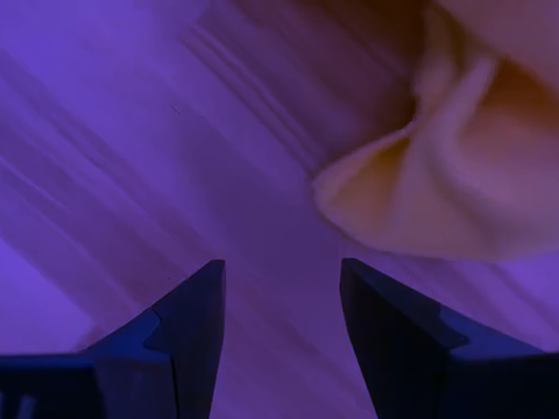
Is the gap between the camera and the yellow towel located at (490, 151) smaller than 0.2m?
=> Yep.
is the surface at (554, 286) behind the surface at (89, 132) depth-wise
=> Yep.
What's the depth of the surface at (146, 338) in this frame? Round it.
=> ~0.06m.
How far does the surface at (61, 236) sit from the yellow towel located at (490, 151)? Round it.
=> ~0.16m.
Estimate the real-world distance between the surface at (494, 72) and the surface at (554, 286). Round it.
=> ~0.11m.
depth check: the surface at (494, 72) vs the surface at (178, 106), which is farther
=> The surface at (178, 106).
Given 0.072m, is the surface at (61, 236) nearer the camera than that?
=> Nope.
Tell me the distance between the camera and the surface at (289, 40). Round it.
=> ~0.17m.
